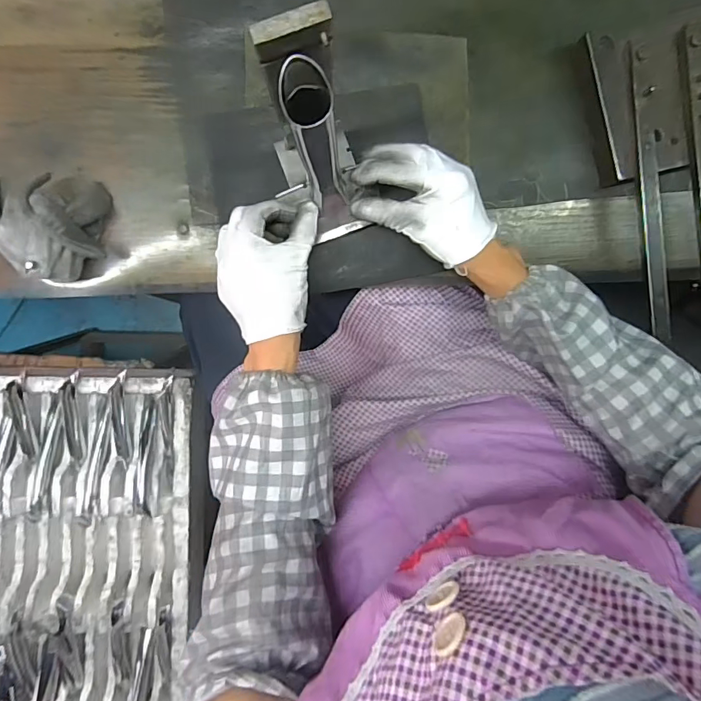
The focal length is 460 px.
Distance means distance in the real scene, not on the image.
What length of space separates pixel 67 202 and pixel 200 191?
0.11 meters

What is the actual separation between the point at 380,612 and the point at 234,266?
0.26m

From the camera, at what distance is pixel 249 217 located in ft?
1.17

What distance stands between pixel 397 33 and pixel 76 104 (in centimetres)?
31.6

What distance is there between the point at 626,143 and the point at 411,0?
9.56 inches

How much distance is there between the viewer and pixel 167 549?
741mm

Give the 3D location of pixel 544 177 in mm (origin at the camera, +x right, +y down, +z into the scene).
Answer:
(191, -173, 430)

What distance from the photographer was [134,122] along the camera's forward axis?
0.41 m

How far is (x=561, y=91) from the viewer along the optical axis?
1.349ft

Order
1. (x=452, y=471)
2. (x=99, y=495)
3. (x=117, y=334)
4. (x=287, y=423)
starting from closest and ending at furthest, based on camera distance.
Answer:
1. (x=287, y=423)
2. (x=452, y=471)
3. (x=99, y=495)
4. (x=117, y=334)

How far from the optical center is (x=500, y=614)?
0.737 feet

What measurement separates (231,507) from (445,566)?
0.17 metres

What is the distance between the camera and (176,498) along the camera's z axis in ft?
2.31

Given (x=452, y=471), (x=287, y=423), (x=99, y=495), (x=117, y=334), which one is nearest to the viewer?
(x=287, y=423)

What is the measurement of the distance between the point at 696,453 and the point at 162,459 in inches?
25.72

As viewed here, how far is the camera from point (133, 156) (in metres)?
0.42

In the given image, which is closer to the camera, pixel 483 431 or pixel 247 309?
pixel 247 309

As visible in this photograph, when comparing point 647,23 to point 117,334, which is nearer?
point 647,23

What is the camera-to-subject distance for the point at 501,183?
429 mm

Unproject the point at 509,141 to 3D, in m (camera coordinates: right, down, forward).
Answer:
(0.155, -0.206, 0.421)

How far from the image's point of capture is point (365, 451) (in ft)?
1.67

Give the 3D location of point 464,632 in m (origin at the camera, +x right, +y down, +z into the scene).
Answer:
(0.051, 0.123, 0.220)

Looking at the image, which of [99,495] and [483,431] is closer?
[483,431]
